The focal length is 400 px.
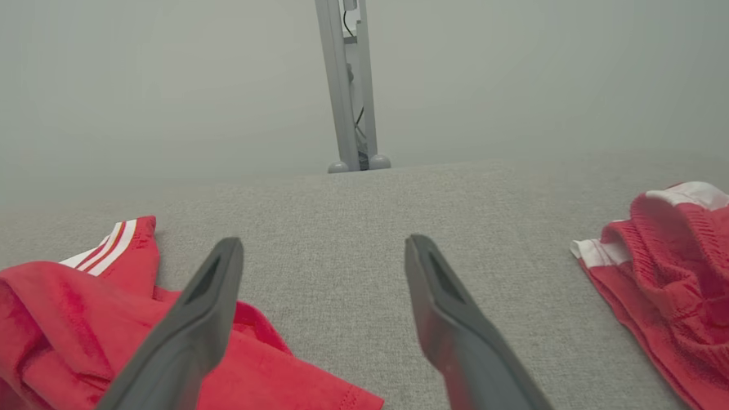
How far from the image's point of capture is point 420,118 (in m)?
0.720

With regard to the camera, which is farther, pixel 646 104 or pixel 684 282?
pixel 646 104

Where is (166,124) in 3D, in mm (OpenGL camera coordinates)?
(-362, 148, -702)

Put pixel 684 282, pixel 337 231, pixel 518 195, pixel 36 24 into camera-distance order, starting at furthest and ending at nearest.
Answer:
1. pixel 36 24
2. pixel 518 195
3. pixel 337 231
4. pixel 684 282

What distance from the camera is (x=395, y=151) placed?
2.485ft

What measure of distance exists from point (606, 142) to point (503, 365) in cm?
78.6

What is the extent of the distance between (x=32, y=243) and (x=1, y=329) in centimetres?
26.1

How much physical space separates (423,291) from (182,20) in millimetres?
682

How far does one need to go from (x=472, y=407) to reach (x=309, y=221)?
295 mm

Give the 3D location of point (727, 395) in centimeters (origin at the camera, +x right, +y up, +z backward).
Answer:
(16.3, -8.6, -19.1)

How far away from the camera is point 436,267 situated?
0.313 ft

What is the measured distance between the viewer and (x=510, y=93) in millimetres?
695

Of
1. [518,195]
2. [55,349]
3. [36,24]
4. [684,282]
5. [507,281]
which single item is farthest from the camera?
[36,24]

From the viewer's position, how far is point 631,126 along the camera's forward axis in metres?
0.726

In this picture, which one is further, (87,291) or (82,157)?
(82,157)

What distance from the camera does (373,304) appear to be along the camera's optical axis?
0.262 m

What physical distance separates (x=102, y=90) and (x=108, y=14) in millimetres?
131

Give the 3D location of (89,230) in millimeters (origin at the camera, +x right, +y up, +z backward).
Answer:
(-283, -26, -384)

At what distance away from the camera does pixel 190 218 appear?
15.07 inches

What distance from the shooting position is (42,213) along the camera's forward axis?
1.452 feet

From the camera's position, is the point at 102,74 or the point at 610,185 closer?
the point at 610,185

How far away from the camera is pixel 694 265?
0.230m

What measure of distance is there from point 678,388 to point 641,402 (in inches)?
0.71
